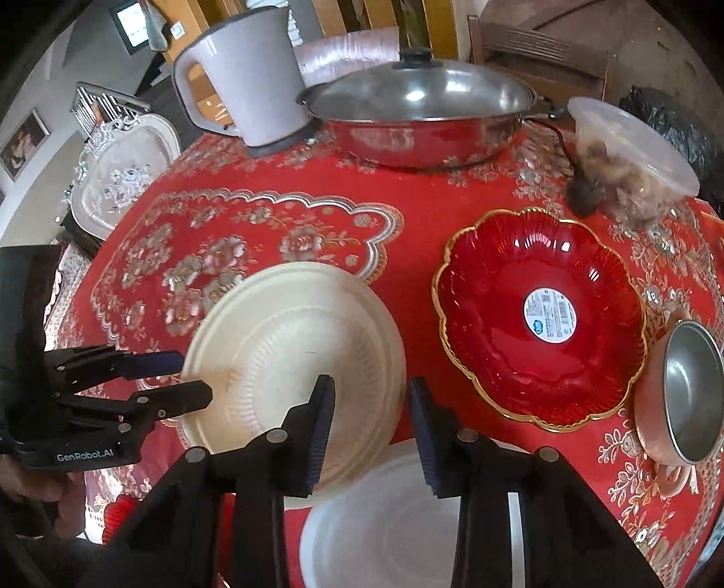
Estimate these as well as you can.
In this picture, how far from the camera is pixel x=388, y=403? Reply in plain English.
Looks like 12 cm.
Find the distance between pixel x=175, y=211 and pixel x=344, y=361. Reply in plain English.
It comes to 42 cm.
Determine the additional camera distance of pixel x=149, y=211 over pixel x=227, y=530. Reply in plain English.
About 28 cm further away.
